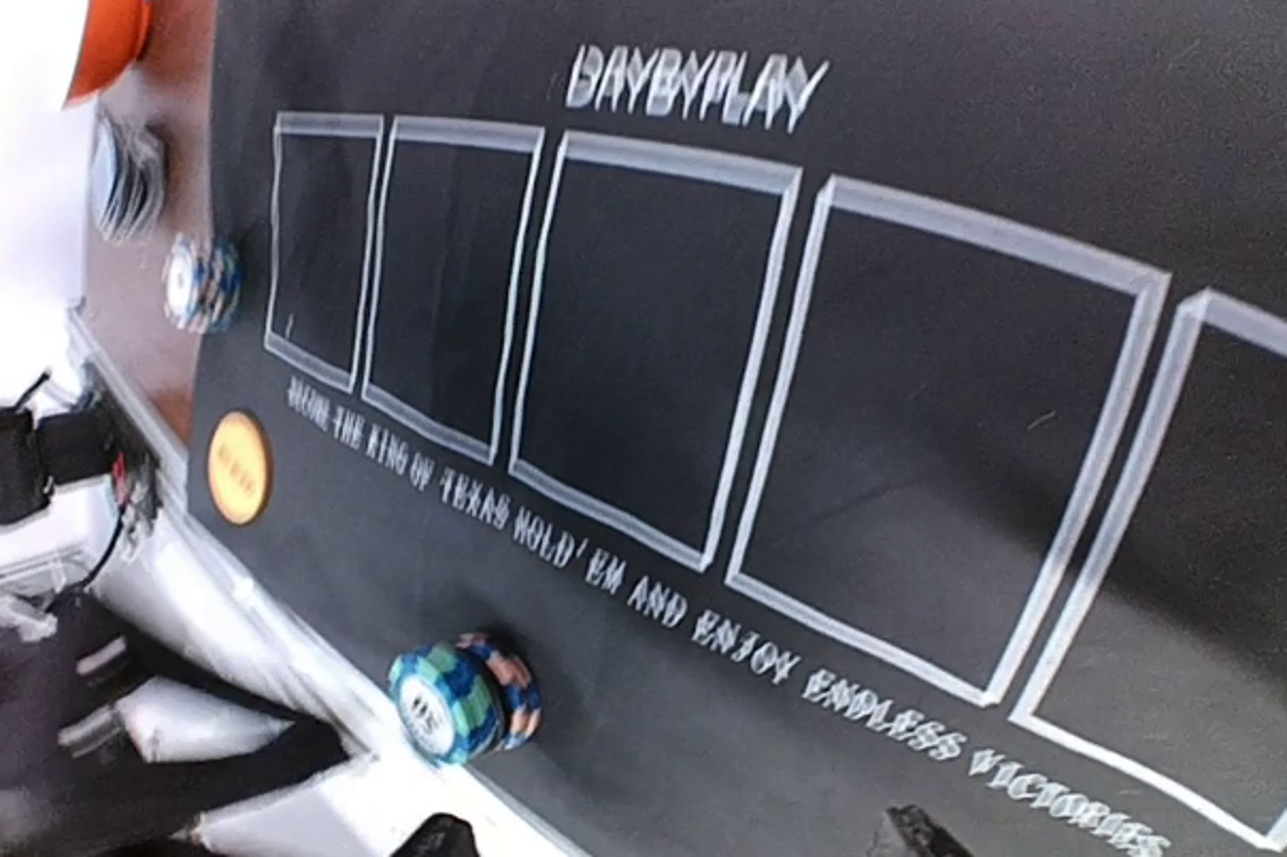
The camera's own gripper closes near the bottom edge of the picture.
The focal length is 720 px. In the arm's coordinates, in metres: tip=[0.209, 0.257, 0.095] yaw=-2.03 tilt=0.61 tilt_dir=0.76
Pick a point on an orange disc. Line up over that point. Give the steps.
Orange disc: at (239, 454)
Spot straight below the gripper: (866, 637)
Gap right in the picture: about -0.295 m
Gap up in the picture: about 0.018 m
Picture right, in the arm's axes = (cos(yaw), sin(yaw)) = (cos(-2.03), sin(-2.03)) = (-0.443, -0.896)
Picture up, in the arm's axes = (-sin(yaw), cos(yaw)) = (0.896, -0.443)
Move = gap right * picture right + gap up * picture up = -0.295 * (-0.443, -0.896) + 0.018 * (0.896, -0.443) = (0.147, 0.256) m
New position = tip + move = (0.209, 0.257) + (0.147, 0.256) = (0.356, 0.513) m
Distance to move = sqrt(0.147^2 + 0.256^2) = 0.295 m
Already lined up (within 0.02 m)? 0.295 >= 0.02, so no
